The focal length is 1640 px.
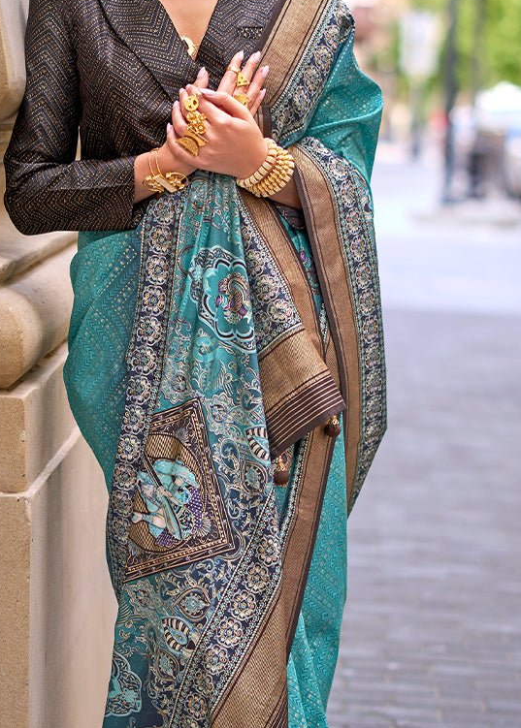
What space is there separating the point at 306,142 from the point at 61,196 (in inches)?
19.5

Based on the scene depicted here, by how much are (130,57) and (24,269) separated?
553mm

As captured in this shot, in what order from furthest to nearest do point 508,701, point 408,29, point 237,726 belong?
point 408,29 → point 508,701 → point 237,726

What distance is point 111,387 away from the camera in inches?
122

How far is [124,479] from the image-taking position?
3.00 m

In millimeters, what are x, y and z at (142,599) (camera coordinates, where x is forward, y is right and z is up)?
(3005, -218, -435)

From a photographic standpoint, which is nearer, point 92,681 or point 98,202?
point 98,202

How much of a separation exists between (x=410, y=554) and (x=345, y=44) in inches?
166

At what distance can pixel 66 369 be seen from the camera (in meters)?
3.18

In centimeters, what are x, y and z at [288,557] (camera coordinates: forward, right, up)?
(310, 5, -37)

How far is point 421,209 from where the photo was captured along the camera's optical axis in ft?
93.9

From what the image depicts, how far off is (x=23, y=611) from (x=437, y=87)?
71.0 m

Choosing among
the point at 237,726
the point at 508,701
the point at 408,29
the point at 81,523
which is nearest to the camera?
the point at 237,726

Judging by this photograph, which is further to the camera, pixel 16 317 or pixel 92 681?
pixel 92 681

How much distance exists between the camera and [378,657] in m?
5.77

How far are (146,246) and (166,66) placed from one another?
0.33 metres

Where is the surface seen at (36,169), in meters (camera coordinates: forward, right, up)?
(3.04, -0.42, 0.36)

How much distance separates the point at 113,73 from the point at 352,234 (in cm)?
55

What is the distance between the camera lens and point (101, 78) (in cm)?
303

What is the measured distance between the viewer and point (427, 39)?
4330cm

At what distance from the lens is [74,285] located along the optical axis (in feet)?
10.4

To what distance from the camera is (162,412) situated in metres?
2.98

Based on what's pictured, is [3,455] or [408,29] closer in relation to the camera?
[3,455]
